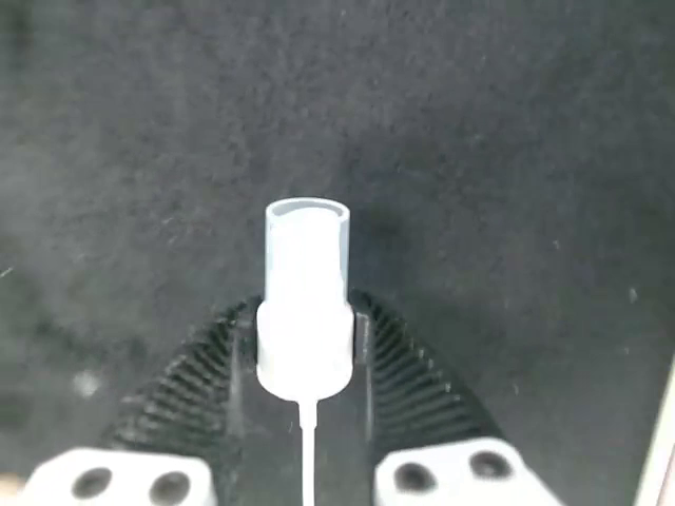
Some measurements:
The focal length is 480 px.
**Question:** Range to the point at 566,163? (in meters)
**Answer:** The estimated depth of the point at 566,163 from the camera is 0.128 m.

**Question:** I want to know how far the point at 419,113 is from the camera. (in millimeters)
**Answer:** From the viewpoint of this photo, the point at 419,113 is 122 mm away.

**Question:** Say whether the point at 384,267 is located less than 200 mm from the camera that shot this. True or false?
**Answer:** true

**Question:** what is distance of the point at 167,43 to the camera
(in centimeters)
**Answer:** The point at 167,43 lies at roughly 11.4 cm from the camera.

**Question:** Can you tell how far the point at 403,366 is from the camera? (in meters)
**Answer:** The point at 403,366 is at a depth of 0.103 m.

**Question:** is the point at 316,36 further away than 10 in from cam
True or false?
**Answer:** false

